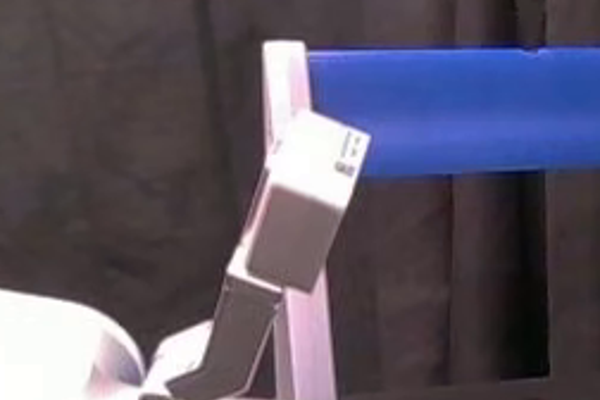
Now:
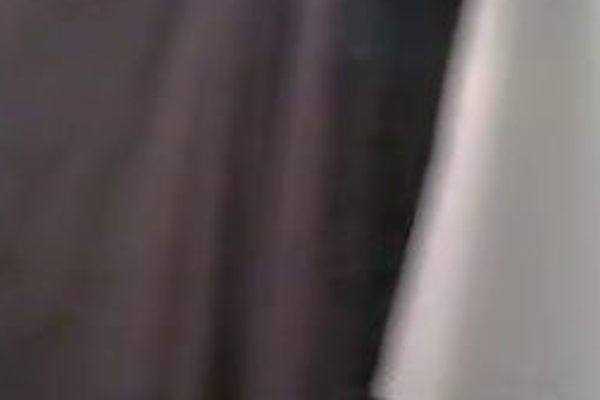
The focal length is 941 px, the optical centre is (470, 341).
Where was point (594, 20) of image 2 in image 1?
out of view
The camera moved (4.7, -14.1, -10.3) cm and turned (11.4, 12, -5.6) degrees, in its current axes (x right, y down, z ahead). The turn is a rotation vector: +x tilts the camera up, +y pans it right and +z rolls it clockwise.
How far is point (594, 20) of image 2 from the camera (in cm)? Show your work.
In image 1: out of view, so can't triangulate
Depth by eye ≈ 130.9 cm
